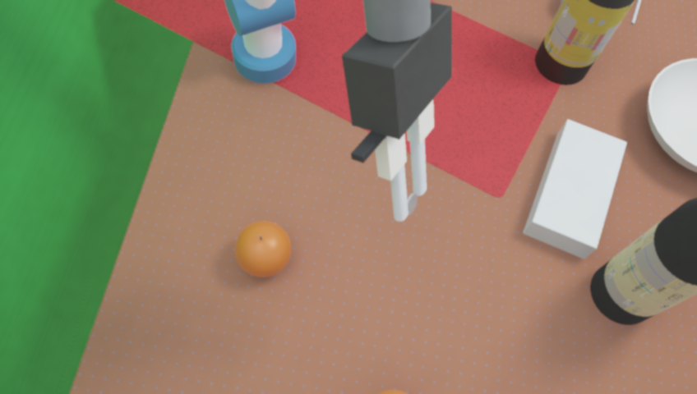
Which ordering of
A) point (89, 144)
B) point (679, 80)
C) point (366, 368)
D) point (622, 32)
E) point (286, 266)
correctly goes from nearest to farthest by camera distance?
point (366, 368) → point (286, 266) → point (679, 80) → point (622, 32) → point (89, 144)

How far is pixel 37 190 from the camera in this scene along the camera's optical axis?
849mm

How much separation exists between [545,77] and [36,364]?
870 mm

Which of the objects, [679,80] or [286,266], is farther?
[679,80]

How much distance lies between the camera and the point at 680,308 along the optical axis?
0.717 metres

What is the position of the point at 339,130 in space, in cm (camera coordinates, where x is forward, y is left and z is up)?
(79.9, 1.2, 8.7)

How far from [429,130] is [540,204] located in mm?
316

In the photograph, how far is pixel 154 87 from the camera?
4.001 feet

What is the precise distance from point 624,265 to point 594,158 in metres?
0.168

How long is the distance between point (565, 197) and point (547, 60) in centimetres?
21.2

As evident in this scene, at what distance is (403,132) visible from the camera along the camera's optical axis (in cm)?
39.3

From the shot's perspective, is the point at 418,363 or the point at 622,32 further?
the point at 622,32

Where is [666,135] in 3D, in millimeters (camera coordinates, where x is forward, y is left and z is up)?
(817, -428, 84)

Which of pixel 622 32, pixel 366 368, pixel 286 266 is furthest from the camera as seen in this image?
pixel 622 32

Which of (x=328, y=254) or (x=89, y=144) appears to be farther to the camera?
(x=89, y=144)

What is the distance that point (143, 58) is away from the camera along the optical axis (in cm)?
114.2

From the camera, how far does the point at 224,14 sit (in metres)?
0.873

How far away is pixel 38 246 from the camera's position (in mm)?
877

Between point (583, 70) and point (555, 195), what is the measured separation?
0.679 ft

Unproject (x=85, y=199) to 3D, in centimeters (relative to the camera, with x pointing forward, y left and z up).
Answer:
(100.2, 43.4, -0.3)

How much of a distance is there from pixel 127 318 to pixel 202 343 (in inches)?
3.53

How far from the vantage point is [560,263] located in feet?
2.406

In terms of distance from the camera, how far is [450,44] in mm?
414
